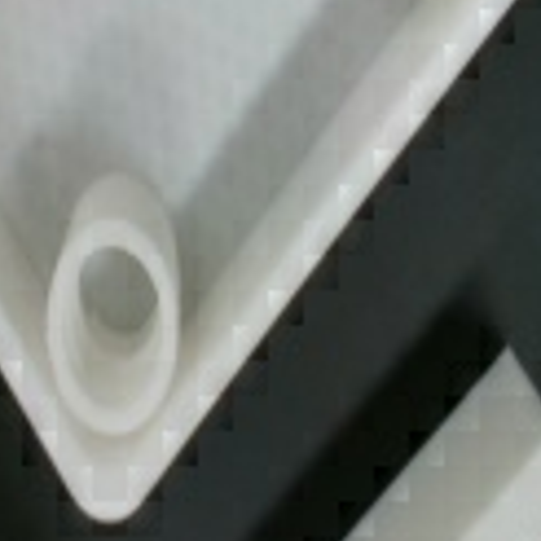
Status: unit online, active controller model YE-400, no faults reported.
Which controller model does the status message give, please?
It's YE-400.
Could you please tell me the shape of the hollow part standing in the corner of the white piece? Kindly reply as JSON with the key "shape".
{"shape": "cylindrical tube"}
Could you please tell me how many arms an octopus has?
An octopus has eight arms.
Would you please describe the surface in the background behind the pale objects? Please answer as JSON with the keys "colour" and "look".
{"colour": "dark grey to black", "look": "plain and smooth"}
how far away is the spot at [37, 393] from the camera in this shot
17.3 cm
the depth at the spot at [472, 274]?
21.4 cm
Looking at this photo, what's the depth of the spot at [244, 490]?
21.8 cm
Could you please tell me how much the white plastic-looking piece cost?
I'm sorry, but the price can't be told from a photo.
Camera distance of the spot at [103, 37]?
18.2 cm
